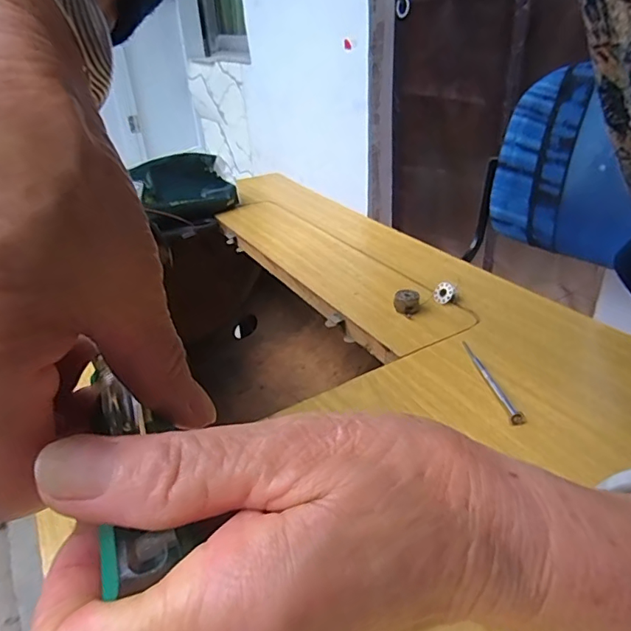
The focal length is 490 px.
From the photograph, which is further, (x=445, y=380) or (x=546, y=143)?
(x=546, y=143)

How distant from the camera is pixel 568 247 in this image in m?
0.97

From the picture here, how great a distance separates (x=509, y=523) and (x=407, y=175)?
66.04 inches

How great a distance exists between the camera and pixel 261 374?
0.69 meters

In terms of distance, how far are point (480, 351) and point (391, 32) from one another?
56.39 inches

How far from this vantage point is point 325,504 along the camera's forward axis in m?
0.11

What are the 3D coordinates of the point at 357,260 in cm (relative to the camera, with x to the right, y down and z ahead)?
(4.8, -6.1, 54.2)

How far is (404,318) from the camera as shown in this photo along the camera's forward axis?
1.424ft

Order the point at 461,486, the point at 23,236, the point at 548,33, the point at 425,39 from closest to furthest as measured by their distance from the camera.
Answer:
the point at 23,236
the point at 461,486
the point at 548,33
the point at 425,39

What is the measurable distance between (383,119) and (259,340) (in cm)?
117.6

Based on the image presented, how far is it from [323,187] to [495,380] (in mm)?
1654

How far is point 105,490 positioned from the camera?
0.12m

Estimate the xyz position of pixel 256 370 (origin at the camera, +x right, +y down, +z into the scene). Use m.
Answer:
(-0.082, 0.077, 0.696)

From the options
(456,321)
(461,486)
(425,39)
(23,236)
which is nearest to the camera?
(23,236)

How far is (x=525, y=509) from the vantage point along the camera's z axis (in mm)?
130

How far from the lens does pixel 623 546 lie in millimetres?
132

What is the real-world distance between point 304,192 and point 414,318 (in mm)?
399

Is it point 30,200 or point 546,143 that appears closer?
point 30,200

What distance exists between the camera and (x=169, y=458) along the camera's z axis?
12.0cm

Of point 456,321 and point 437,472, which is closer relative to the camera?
point 437,472

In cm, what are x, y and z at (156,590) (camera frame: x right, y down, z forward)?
(-3.5, 6.1, 11.0)

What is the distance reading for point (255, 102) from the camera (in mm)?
2173

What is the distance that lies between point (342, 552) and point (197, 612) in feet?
0.11
